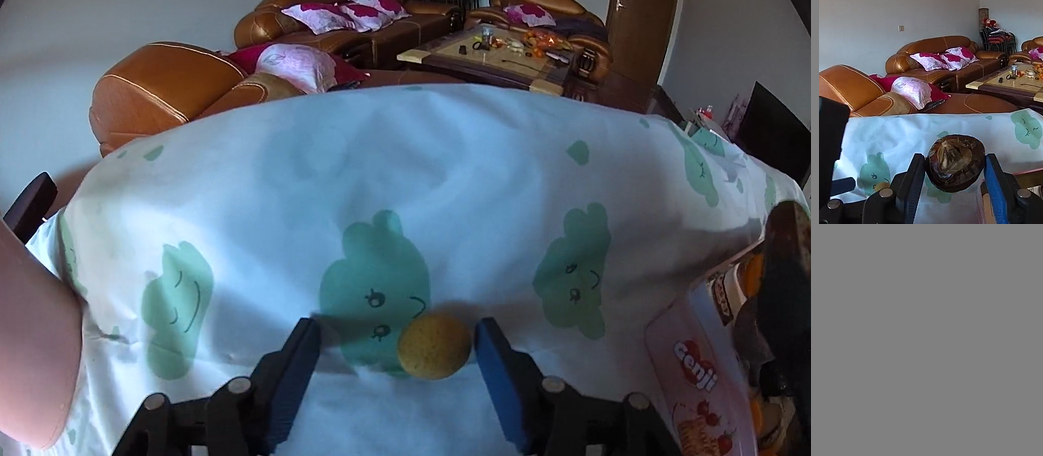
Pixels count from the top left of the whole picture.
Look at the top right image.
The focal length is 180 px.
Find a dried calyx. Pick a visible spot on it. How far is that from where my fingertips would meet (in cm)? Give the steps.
Where the fingertips would meet: at (954, 161), depth: about 12.9 cm
Dried calyx: at (956, 161), depth: about 10.7 cm
Forward = object depth - fingertip depth = 10.7 - 12.9 = -2.2 cm
Right of the fingertips: about 0.1 cm
Down from the fingertips: about -0.6 cm
Distance = sqrt(forward^2 + right^2 + down^2) = sqrt((-2.2)^2 + 0.1^2 + (-0.6)^2) = 2.3 cm
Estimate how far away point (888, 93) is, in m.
1.138
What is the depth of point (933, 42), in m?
2.832
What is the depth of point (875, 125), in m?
0.248
